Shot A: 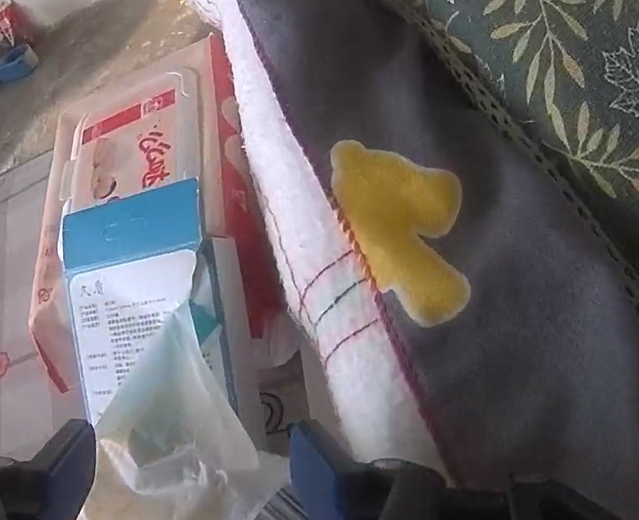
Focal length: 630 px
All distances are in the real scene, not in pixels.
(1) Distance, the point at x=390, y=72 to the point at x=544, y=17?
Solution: Roughly 6.6 centimetres.
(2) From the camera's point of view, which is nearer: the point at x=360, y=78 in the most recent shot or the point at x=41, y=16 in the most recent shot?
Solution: The point at x=360, y=78 in the most recent shot.
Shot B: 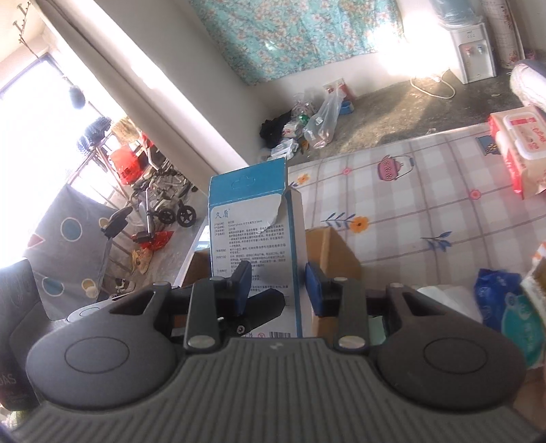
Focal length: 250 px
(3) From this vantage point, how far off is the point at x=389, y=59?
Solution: Roughly 136.6 centimetres.
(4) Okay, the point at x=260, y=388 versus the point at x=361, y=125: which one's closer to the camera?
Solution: The point at x=260, y=388.
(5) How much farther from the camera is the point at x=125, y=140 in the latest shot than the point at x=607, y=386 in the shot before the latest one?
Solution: 222.4 centimetres.
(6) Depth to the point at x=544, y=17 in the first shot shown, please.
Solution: Roughly 22.0 centimetres.
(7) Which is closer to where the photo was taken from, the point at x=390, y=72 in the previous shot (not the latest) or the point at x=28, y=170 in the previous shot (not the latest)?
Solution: The point at x=390, y=72 in the previous shot (not the latest).
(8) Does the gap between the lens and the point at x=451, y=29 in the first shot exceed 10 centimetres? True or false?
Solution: True.
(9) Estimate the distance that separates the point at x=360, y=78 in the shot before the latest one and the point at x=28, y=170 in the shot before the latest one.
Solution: Roughly 24.8 centimetres.
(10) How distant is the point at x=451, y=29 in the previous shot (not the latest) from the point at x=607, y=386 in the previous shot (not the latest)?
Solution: Roughly 16.1 centimetres.
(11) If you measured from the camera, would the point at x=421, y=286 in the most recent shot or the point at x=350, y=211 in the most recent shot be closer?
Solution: The point at x=421, y=286 in the most recent shot.
